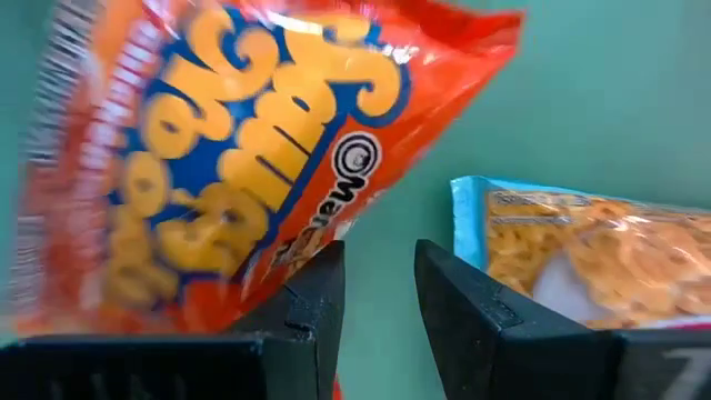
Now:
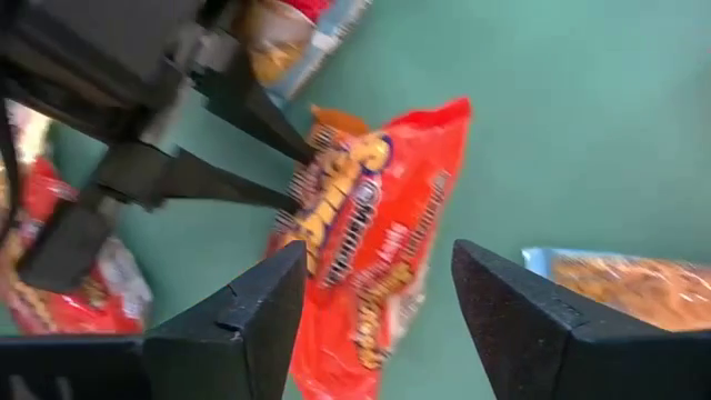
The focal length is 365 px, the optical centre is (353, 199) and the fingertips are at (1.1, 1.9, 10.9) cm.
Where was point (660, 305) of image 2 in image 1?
[609, 258]
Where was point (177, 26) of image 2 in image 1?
out of view
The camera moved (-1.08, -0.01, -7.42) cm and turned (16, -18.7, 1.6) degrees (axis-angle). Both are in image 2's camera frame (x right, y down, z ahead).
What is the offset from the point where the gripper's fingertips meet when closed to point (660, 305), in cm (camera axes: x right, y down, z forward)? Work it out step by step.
Same point in image 1: (609, 258)
Lens distortion: small
Without the rotation = (609, 258) rotated by (-16, 18.7, -1.6) degrees = (908, 409)
Shift in x = 908 - 660 = 248 px
Pixels from centre = 908 - 353 = 555 px
Depth = (focal length × move right - pixels from centre × move ahead) / shift = (365 × (-1.08) - 555 × (-7.42)) / 248 = (-394.2 - (-4118.1)) / 248 = 3723.9 / 248 = 15.0 cm
Right of the camera ≈ 12.8 cm
Down from the camera ≈ 4.4 cm
From the fingertips = (right, down, depth) - fingertips = (12.8, 4.4, 15.0) - (1.1, 1.9, 10.9) = (11.7, 2.5, 4.1) cm
Between the fingers? no
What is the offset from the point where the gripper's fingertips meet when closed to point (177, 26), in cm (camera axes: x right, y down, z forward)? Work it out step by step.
Same point in image 1: out of view, so can't triangulate
Depth ≈ 13.1 cm
Right of the camera = (x - centre x) × depth / focal length = (177 - 353) × 13.1 / 365 = -6.3 cm
Down from the camera = (y - centre y) × depth / focal length = (26 - 199) × 13.1 / 365 = -6.2 cm
From the fingertips = (right, down, depth) - fingertips = (-6.3, -6.2, 13.1) - (1.1, 1.9, 10.9) = (-7.4, -8.1, 2.2) cm
Between the fingers? no
